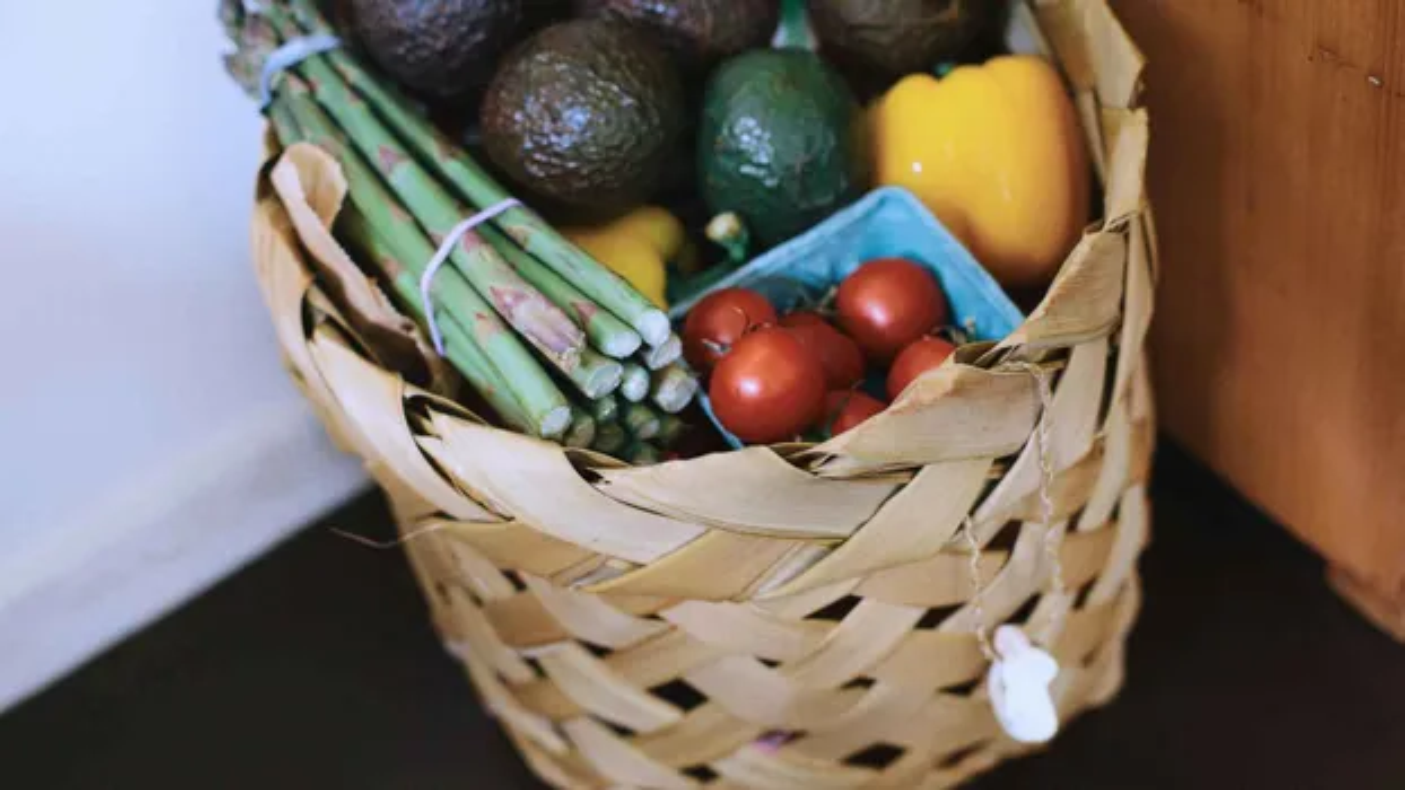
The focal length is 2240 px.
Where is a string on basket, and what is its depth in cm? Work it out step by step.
Pixel: (1013, 644)
Opposite edges: (1017, 739), (1040, 369)
Span in pixels = sqrt((1040 - 1017)**2 + (739 - 369)**2) = 371 px
Actual span ~ 13.0 cm
Distance = focal length * actual span / span in pixels = 2240 * 13.0 / 371 = 78.5 cm
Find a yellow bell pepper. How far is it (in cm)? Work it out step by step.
Pixel: (990, 161)
Opposite edges: (909, 75), (1071, 247)
Span in pixels = sqrt((1071 - 909)**2 + (247 - 75)**2) = 236 px
Actual span ~ 8.9 cm
Distance = focal length * actual span / span in pixels = 2240 * 8.9 / 236 = 84.5 cm
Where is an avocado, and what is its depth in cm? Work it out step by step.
Pixel: (583, 116)
Opposite edges: (484, 143), (681, 91)
Span in pixels = sqrt((681 - 484)**2 + (143 - 91)**2) = 204 px
Actual span ~ 7.5 cm
Distance = focal length * actual span / span in pixels = 2240 * 7.5 / 204 = 82.4 cm
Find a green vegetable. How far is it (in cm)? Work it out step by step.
Pixel: (448, 287)
Opposite edges: (281, 102), (556, 432)
Span in pixels = sqrt((556 - 281)**2 + (432 - 102)**2) = 430 px
Actual span ~ 15.5 cm
Distance = focal length * actual span / span in pixels = 2240 * 15.5 / 430 = 80.7 cm
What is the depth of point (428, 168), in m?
0.86
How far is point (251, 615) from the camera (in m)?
1.03
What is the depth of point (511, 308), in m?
0.78
